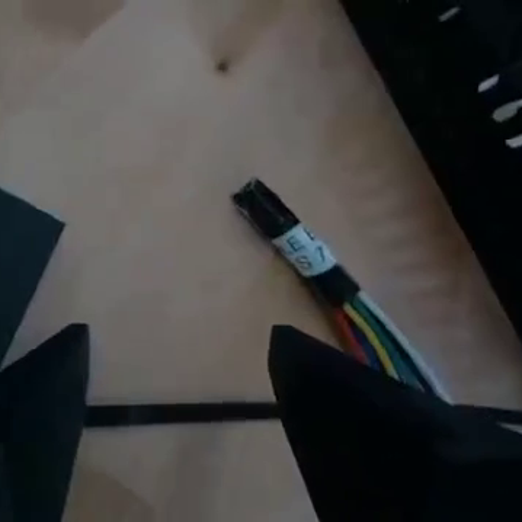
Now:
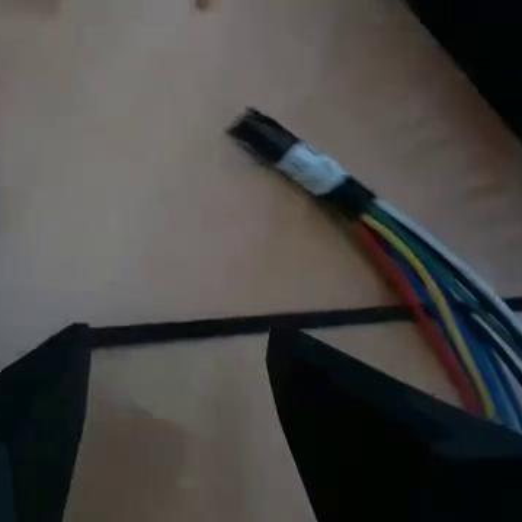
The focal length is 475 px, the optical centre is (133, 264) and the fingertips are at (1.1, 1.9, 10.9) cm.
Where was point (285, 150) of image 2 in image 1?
[285, 229]
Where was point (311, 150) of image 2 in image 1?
[308, 233]
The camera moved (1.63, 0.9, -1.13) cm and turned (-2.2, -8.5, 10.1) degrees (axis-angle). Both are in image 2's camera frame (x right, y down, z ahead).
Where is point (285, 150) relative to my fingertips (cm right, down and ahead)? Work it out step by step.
Match in image 1: (285, 229)
Lens distortion: small
Corrected for the turn = (285, 229) rotated by (2.2, 8.5, -10.1) degrees = (357, 174)
Shift in x = 357 - 285 = 72 px
Pixels from centre = 357 - 133 = 224 px
Depth = (focal length * move right - pixels from centre * move ahead) / shift = (475 * 1.63 - 224 * (-1.13)) / 72 = (774.25 - (-253.12)) / 72 = 1027.37 / 72 = 14.3 cm
Right of the camera = (x - centre x) * depth / focal length = (285 - 133) * 14.3 / 475 = 4.6 cm
Down from the camera = (y - centre y) * depth / focal length = (150 - 264) * 14.3 / 475 = -3.4 cm
From the fingertips = (right, down, depth) - fingertips = (4.6, -3.4, 14.3) - (1.1, 1.9, 10.9) = (3.5, -5.3, 3.4) cm
Between the fingers? no
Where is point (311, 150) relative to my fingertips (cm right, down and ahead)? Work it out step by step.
Match in image 1: (308, 233)
Lens distortion: small
Corrected for the turn = (308, 233) rotated by (2.2, 8.5, -10.1) degrees = (383, 173)
Shift in x = 383 - 311 = 72 px
Pixels from centre = 383 - 133 = 250 px
Depth = (focal length * move right - pixels from centre * move ahead) / shift = (475 * 1.63 - 250 * (-1.13)) / 72 = (774.25 - (-282.5)) / 72 = 1056.75 / 72 = 14.7 cm
Right of the camera = (x - centre x) * depth / focal length = (311 - 133) * 14.7 / 475 = 5.5 cm
Down from the camera = (y - centre y) * depth / focal length = (150 - 264) * 14.7 / 475 = -3.5 cm
From the fingertips = (right, down, depth) - fingertips = (5.5, -3.5, 14.7) - (1.1, 1.9, 10.9) = (4.4, -5.4, 3.8) cm
Between the fingers? no
